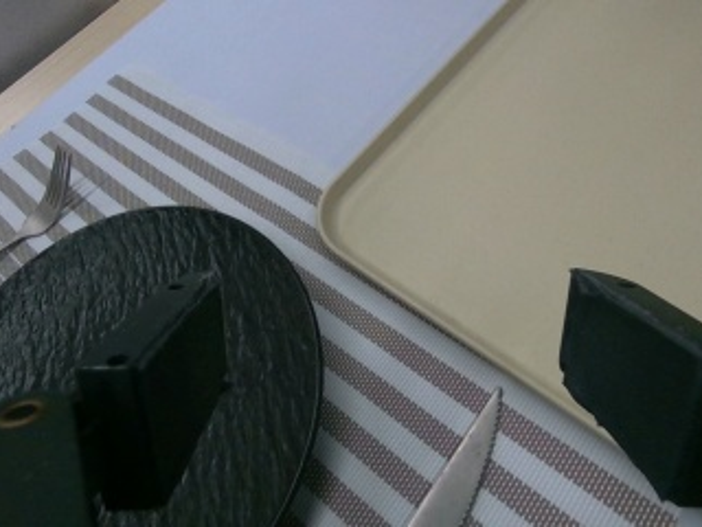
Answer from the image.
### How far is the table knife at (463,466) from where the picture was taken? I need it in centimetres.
19.2

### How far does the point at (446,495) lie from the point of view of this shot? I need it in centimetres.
18.8

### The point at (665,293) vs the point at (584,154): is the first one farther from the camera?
nope

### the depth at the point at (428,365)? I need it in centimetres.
21.7

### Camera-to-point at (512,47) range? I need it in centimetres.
30.3

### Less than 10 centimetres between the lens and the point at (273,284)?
nope

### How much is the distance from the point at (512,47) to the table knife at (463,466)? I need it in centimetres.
25.4

